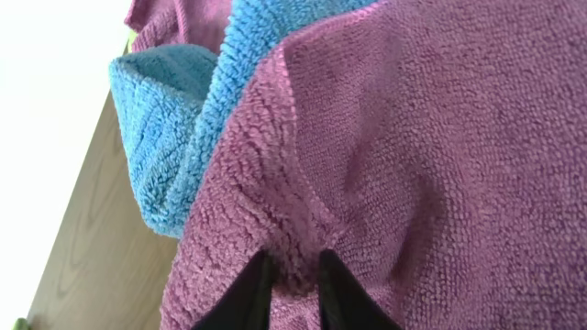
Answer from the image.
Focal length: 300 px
### Suppose the purple cloth at pixel (168, 21) gets flicked horizontally so it leaves the picture as soon as possible. Does it go left or right?
left

### After spinning the image a half circle, would the blue cloth at pixel (174, 117) lie right or left of centre?
right

